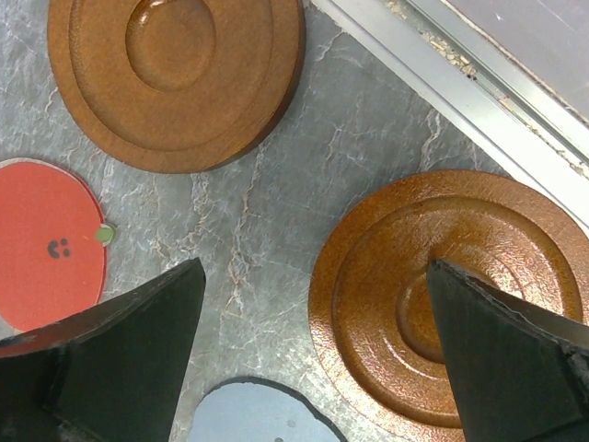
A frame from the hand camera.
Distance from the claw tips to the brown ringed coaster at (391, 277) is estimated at 3.0 cm.
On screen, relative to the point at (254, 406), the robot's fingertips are higher.
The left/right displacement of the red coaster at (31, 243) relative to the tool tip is 13.7 cm to the left.
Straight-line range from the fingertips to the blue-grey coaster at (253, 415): 8.2 cm.
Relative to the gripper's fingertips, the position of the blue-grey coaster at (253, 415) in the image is lower.
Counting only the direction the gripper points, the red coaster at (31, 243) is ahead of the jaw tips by 3.1 cm.
